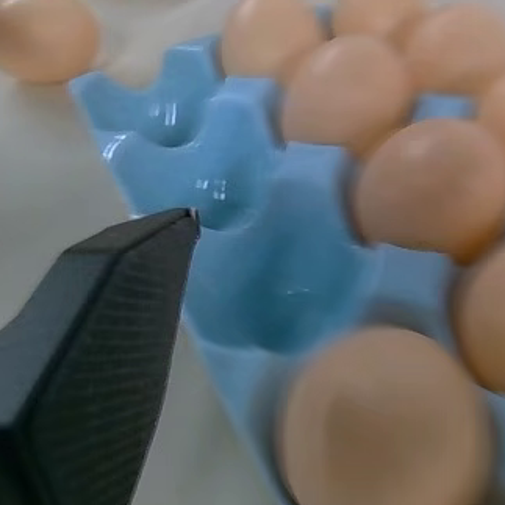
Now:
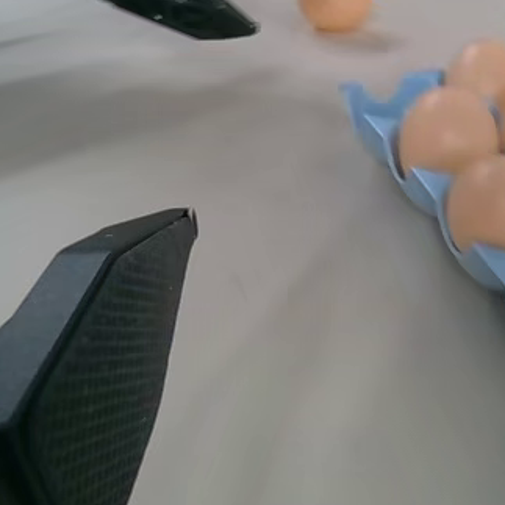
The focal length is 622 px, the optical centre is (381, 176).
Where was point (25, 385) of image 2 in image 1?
on the gripper
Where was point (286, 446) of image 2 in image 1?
out of view
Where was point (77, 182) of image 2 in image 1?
out of view
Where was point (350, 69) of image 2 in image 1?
[131, 36]
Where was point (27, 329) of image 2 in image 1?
on the gripper
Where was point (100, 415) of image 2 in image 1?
on the gripper
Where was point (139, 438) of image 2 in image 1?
on the gripper
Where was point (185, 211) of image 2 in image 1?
on the gripper
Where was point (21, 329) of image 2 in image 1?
on the gripper
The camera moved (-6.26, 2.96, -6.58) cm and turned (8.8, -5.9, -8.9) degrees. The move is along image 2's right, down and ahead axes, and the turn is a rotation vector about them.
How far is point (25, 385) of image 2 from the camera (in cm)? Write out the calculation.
Same point in image 1: it moves with the camera, so can't triangulate
Estimated depth ≈ 5.7 cm
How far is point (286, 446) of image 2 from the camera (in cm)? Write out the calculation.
Same point in image 1: out of view, so can't triangulate
Estimated depth ≈ 16.7 cm
